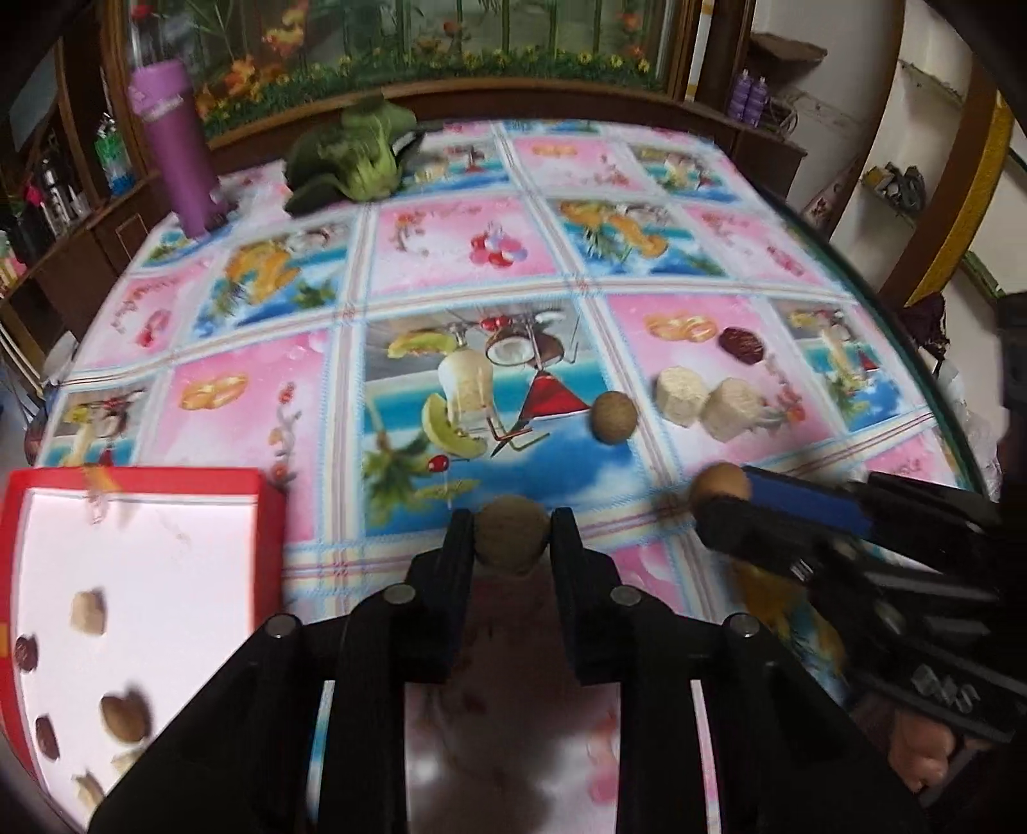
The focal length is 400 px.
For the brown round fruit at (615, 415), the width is 2.1 cm.
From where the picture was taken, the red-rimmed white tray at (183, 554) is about 12.7 cm away.
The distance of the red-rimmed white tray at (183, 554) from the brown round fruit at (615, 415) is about 20.7 cm.
